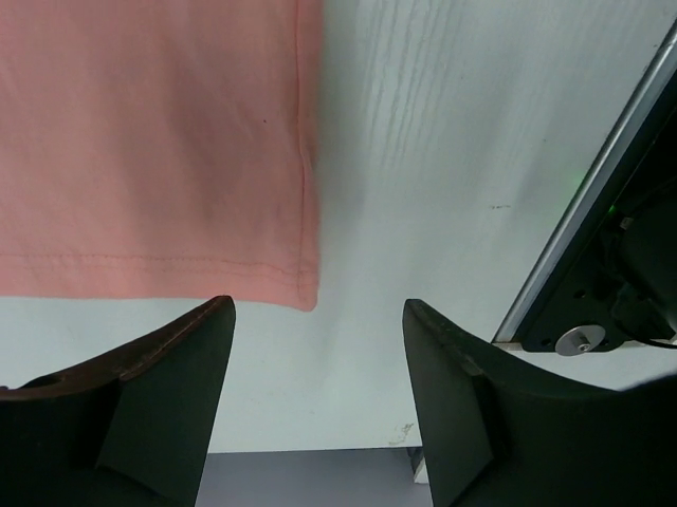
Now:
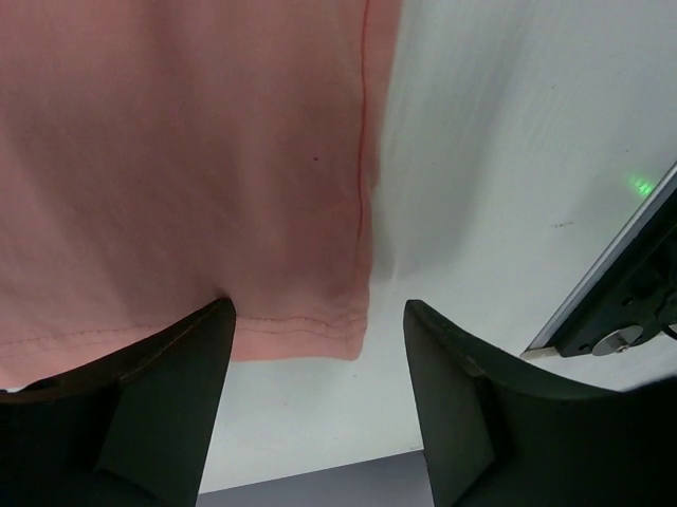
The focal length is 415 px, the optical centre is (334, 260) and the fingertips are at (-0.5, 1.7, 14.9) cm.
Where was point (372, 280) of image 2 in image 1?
[321, 235]
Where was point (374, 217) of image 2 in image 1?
[318, 177]
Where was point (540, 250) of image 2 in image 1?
[482, 230]
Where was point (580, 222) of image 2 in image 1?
[517, 206]
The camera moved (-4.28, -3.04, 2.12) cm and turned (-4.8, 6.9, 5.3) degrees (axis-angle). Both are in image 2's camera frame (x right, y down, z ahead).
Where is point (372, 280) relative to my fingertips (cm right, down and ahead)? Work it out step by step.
In image 1: (321, 235)
Lens distortion: small
With the camera's turn undone = (321, 235) rotated by (4.8, -6.9, -5.3) degrees = (266, 203)
Shift in x = 266 - 372 = -106 px
Pixels from centre = 266 - 334 = -68 px
Depth = (focal length * move right - pixels from centre * move ahead) / shift = (415 * (-4.28) - (-68) * 2.12) / (-106) = (-1776.2 - (-144.16)) / (-106) = -1632.04 / (-106) = 15.4 cm
Right of the camera = (x - centre x) * depth / focal length = (372 - 334) * 15.4 / 415 = 1.4 cm
Down from the camera = (y - centre y) * depth / focal length = (280 - 260) * 15.4 / 415 = 0.7 cm
Offset = (right, down, depth) - fingertips = (1.4, 0.7, 15.4) - (-0.5, 1.7, 14.9) = (1.9, -1.0, 0.5) cm
Between the fingers? maybe
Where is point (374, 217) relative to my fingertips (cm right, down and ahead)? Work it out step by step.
In image 1: (318, 177)
Lens distortion: small
With the camera's turn undone = (318, 177) rotated by (4.8, -6.9, -5.3) degrees = (257, 143)
Shift in x = 257 - 374 = -117 px
Pixels from centre = 257 - 334 = -77 px
Depth = (focal length * move right - pixels from centre * move ahead) / shift = (415 * (-4.28) - (-77) * 2.12) / (-117) = (-1776.2 - (-163.24)) / (-117) = -1612.96 / (-117) = 13.8 cm
Right of the camera = (x - centre x) * depth / focal length = (374 - 334) * 13.8 / 415 = 1.3 cm
Down from the camera = (y - centre y) * depth / focal length = (217 - 260) * 13.8 / 415 = -1.4 cm
Offset = (right, down, depth) - fingertips = (1.3, -1.4, 13.8) - (-0.5, 1.7, 14.9) = (1.8, -3.1, -1.1) cm
Between the fingers? no
